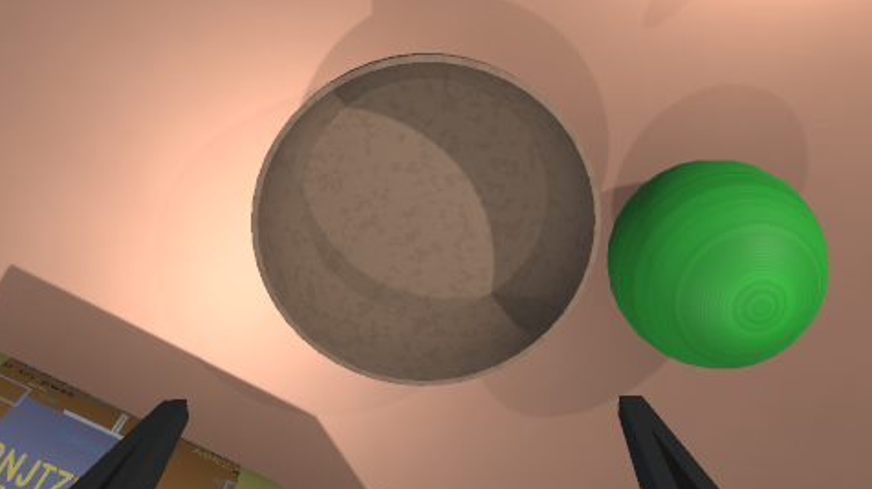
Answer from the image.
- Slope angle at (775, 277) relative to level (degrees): 16
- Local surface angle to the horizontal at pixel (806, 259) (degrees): 36
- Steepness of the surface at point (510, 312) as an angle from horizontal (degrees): 69
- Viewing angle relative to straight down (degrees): 21
